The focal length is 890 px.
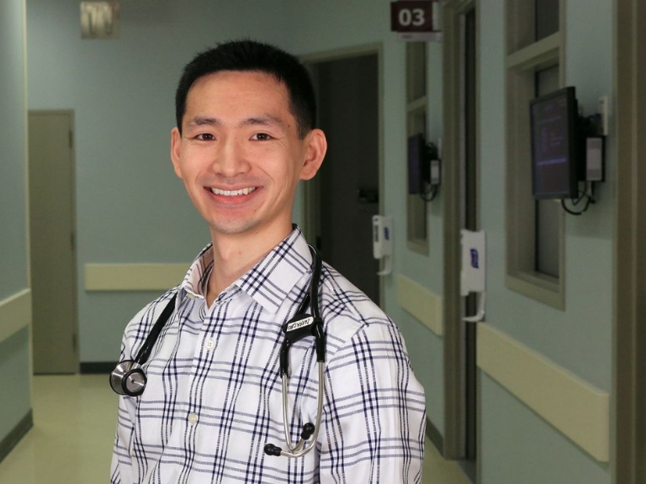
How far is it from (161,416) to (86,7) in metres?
5.94

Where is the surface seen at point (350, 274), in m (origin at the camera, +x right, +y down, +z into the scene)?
(0.24, 0.29, 7.98)

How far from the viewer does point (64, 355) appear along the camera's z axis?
737cm

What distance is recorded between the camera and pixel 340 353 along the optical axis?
44.8 inches

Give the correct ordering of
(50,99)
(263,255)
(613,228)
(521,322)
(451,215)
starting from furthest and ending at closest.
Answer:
(50,99) > (451,215) > (521,322) > (613,228) > (263,255)

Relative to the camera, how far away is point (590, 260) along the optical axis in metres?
2.77

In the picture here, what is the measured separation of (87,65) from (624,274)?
567 cm

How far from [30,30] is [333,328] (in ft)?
22.0

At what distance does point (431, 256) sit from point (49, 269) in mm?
3620

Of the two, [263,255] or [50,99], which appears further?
[50,99]

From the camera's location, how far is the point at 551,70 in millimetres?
3400

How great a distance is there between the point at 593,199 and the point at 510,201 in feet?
2.86

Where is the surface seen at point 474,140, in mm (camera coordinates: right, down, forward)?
(792, -529, 4679)

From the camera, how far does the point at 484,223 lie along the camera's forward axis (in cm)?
402

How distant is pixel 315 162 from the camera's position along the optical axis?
4.68 feet

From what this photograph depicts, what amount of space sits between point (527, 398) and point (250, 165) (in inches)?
89.4

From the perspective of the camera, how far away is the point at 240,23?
24.1 feet

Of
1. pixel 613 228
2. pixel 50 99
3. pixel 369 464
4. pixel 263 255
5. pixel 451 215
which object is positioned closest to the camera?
pixel 369 464

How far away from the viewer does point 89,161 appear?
7.28 metres

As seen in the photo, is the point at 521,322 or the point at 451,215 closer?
the point at 521,322

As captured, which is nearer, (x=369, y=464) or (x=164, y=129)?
(x=369, y=464)

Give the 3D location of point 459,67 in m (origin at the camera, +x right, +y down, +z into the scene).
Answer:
(0.72, -0.92, 4.71)

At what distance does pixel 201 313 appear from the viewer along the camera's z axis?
4.44 feet
